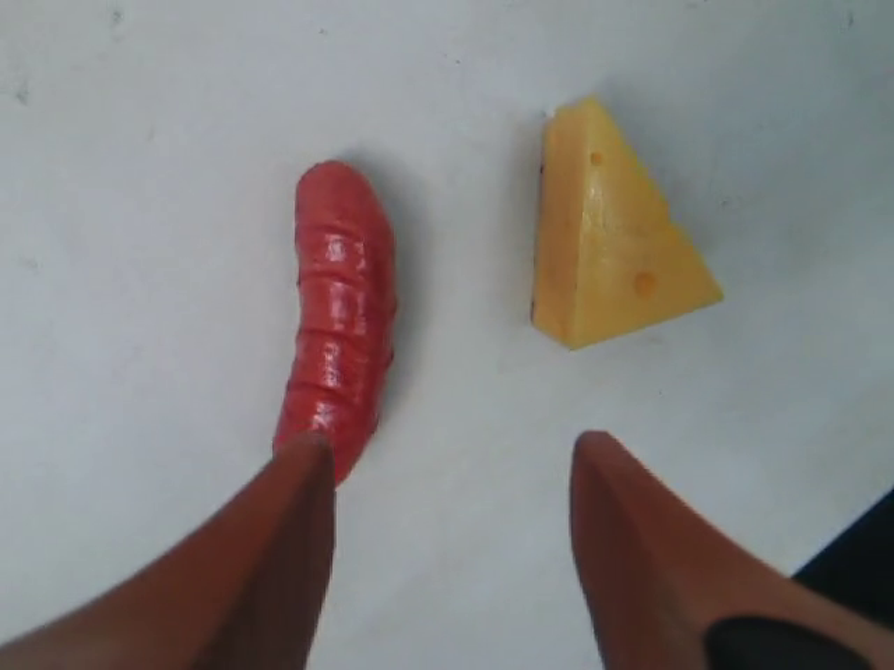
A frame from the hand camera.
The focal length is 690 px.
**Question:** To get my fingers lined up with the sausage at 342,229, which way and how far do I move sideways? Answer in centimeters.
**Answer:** left: 2.8 centimeters

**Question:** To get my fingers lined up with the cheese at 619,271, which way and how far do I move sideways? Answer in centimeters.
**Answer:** right: 4.7 centimeters

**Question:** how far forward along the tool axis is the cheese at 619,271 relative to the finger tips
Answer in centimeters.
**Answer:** 8.1 centimeters

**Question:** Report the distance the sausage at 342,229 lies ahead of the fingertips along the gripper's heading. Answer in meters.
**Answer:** 0.073 meters

